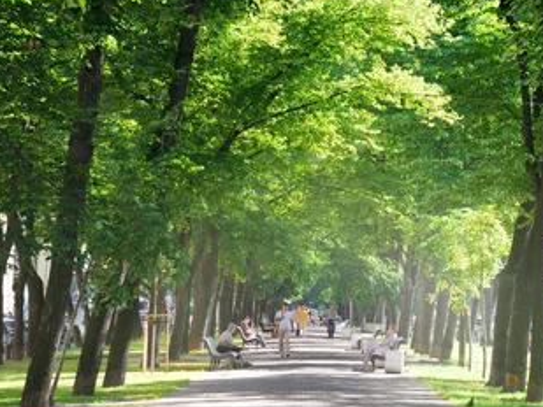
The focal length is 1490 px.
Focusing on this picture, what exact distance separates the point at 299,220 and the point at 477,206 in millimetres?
15045

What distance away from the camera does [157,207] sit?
22.1 metres

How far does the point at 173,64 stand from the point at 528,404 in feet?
29.8

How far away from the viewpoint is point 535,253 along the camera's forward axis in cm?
2884

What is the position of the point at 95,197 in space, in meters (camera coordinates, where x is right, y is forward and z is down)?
(-2.47, 20.87, -0.09)

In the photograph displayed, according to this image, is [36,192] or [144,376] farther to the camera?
[144,376]

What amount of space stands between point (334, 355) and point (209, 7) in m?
31.2

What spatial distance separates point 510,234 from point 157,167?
23838 millimetres

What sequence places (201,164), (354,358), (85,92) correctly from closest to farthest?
1. (85,92)
2. (201,164)
3. (354,358)

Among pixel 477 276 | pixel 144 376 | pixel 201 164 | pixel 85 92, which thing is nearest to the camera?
pixel 85 92

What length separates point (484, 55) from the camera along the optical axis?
100.0 feet

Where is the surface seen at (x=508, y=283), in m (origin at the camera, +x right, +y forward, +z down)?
(5.57, 34.94, 1.88)

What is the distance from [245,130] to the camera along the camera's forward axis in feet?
106

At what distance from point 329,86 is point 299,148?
3390mm

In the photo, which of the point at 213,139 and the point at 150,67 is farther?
the point at 213,139

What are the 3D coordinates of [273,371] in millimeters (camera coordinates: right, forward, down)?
(48, 40639, 4582)

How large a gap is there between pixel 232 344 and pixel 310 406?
50.2ft

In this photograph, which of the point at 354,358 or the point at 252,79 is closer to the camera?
the point at 252,79

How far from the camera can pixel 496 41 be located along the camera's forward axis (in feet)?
95.5

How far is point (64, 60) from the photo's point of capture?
1823cm

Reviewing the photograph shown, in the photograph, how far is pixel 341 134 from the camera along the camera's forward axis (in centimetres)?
3621

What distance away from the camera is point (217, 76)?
31.9 meters

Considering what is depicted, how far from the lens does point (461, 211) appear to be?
1631 inches
